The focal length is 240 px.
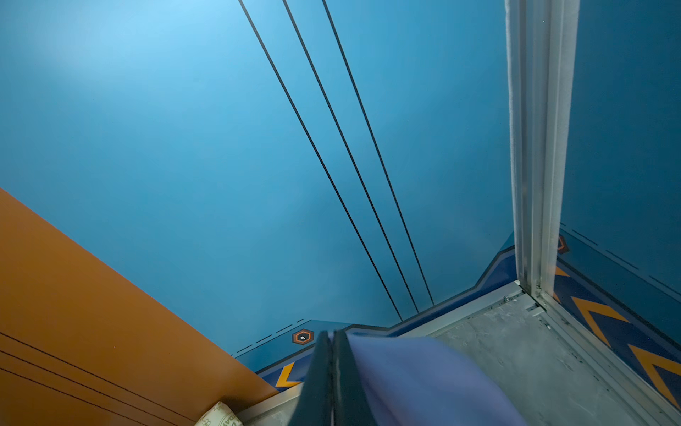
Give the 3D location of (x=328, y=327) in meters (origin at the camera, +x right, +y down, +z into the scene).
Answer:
(-0.009, 0.225, 0.474)

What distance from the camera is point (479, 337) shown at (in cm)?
43.8

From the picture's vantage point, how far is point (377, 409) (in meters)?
0.087

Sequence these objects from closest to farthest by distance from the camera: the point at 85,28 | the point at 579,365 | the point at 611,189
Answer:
the point at 85,28
the point at 611,189
the point at 579,365

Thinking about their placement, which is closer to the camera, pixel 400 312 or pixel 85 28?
pixel 85 28

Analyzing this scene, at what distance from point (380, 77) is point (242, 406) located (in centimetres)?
68.8

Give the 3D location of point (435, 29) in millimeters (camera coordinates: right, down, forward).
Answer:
(113, -181, 262)

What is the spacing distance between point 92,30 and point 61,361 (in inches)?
19.16

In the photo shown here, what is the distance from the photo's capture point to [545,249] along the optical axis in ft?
1.356

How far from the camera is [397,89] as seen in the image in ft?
0.936

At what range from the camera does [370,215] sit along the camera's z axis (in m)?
0.365

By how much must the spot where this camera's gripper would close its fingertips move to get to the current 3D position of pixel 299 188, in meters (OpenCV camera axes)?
(-0.044, -0.073, 0.229)

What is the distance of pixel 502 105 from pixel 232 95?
0.339 metres

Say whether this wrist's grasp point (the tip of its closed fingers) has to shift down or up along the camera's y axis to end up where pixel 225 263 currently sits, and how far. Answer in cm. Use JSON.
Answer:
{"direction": "down", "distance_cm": 3.1}

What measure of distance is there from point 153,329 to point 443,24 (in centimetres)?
57.8

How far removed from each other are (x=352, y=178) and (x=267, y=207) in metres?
0.121

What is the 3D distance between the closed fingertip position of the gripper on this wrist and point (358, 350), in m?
0.011

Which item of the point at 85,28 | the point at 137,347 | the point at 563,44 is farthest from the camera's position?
the point at 137,347

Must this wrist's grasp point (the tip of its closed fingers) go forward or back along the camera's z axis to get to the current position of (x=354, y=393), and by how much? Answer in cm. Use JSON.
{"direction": "back", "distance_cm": 3.1}

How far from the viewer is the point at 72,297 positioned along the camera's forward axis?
0.341 metres

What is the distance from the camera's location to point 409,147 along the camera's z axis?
0.324 m

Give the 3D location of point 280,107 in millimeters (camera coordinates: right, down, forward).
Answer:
(-60, -105, 272)

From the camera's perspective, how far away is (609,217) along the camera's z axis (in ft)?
0.968

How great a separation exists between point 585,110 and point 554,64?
0.192 ft

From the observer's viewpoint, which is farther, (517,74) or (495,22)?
(517,74)

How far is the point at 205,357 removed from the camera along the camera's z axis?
0.452m
